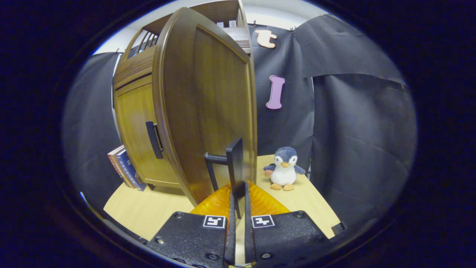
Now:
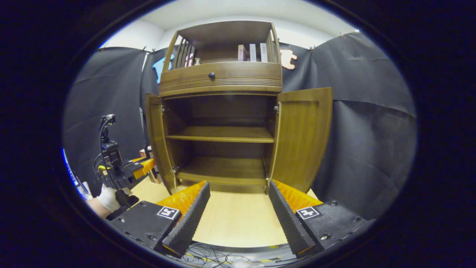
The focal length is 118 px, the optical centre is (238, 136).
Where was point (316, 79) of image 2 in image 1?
[300, 57]
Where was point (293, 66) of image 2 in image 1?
[273, 45]
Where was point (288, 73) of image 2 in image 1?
[268, 52]
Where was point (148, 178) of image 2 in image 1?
[124, 183]
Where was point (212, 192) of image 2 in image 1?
[181, 194]
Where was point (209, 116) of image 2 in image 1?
hidden
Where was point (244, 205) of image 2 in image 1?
hidden
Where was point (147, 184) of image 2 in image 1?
[124, 190]
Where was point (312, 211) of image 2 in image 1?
on the gripper
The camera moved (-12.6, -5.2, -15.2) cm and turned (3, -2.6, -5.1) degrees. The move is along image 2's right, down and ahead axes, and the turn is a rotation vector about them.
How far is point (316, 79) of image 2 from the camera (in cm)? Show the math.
Same point in image 1: (300, 57)
Lens distortion: too large to triangulate
Depth ≈ 86.9 cm
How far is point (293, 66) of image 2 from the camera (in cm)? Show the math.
Same point in image 1: (273, 45)
Lens distortion: too large to triangulate
Depth ≈ 84.5 cm
